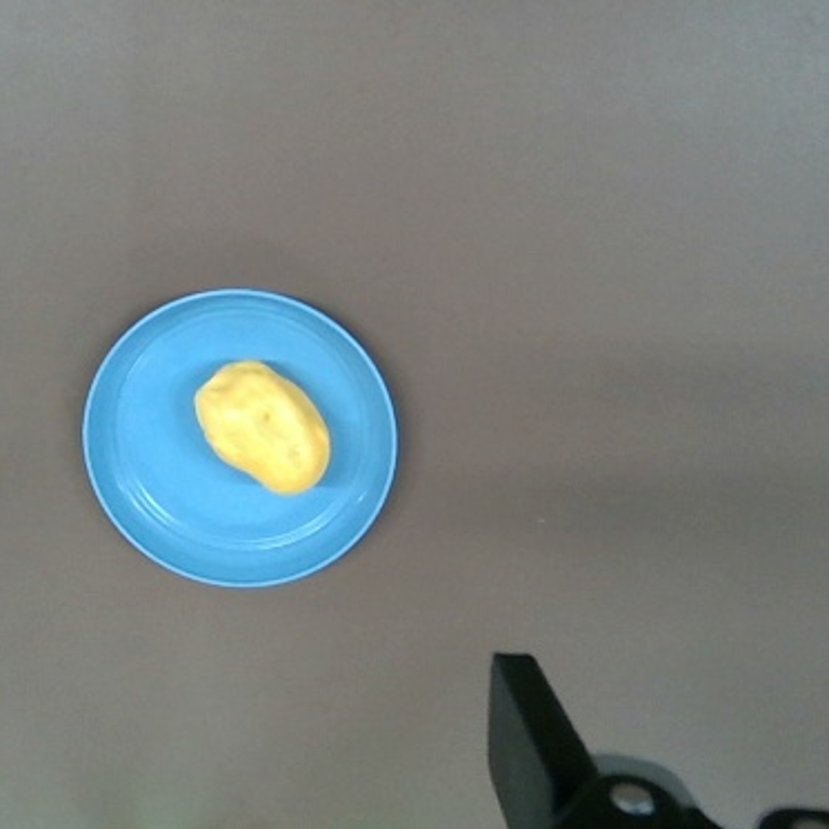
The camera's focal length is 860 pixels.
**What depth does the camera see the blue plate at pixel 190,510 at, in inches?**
About 22.5 inches.

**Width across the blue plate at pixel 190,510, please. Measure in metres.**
Just about 0.198 metres.

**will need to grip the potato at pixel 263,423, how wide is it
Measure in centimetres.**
Around 5.9 centimetres across.

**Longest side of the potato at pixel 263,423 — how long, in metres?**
0.088 metres.

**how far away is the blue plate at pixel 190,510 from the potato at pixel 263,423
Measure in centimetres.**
Roughly 10.8 centimetres.

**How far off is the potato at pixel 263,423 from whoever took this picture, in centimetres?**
Estimated at 50.2 centimetres.

